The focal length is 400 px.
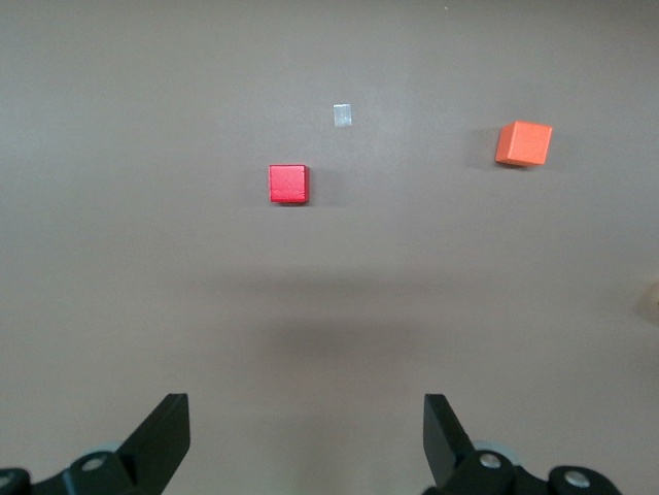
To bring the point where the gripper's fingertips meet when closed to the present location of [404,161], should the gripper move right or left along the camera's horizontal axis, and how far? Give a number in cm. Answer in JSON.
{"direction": "right", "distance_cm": 11.2}

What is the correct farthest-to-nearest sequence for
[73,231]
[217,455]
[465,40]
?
[217,455]
[73,231]
[465,40]

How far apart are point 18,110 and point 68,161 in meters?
0.098

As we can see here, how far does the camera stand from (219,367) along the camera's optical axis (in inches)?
24.85

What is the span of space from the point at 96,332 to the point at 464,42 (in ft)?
2.293

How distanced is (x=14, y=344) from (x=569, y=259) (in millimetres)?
874

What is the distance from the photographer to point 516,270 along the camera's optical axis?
590mm

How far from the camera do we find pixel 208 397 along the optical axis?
0.640 meters

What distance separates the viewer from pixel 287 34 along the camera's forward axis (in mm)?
548

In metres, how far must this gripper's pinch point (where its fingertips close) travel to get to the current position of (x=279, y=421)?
0.528

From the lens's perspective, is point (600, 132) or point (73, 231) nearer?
point (600, 132)

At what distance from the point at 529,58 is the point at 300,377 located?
0.571 metres

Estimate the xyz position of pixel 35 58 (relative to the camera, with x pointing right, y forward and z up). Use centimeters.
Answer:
(-42.4, 56.5, 27.6)

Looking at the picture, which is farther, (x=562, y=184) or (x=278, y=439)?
(x=278, y=439)

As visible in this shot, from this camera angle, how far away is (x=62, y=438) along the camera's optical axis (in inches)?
26.03

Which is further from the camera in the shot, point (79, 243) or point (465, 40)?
point (79, 243)

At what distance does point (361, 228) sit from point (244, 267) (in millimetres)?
186

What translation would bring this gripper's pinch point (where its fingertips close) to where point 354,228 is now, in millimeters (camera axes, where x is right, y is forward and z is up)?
(43, 425, 97)

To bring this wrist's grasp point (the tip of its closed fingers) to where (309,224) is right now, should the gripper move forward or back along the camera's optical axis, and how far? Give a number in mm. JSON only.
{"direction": "forward", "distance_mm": 426}

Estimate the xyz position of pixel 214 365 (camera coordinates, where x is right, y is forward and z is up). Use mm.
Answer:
(-187, 631, -180)

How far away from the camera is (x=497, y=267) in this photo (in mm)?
590

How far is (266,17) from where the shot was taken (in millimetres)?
545

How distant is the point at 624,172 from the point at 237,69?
56.7cm

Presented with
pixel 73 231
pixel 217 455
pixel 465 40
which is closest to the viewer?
pixel 465 40

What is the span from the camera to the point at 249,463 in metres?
0.657

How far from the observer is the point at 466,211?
1.899ft

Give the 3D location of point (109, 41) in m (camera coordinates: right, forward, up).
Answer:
(-0.315, 0.557, 0.296)
